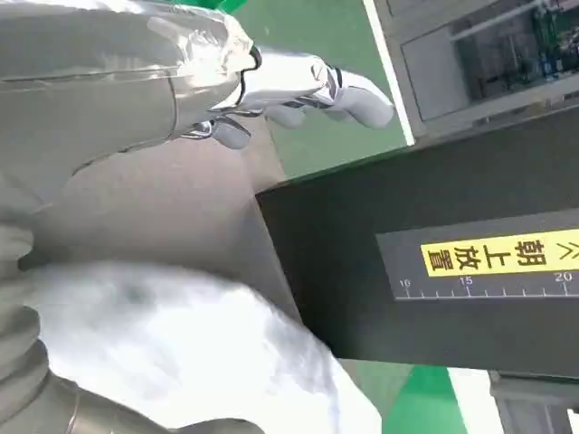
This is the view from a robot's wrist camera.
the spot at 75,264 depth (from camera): 19.2 cm.
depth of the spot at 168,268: 23.2 cm.
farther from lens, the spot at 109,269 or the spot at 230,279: The spot at 230,279.
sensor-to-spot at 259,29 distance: 36.0 cm.
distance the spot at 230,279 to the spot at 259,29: 23.7 cm.
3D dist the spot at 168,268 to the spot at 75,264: 5.2 cm.
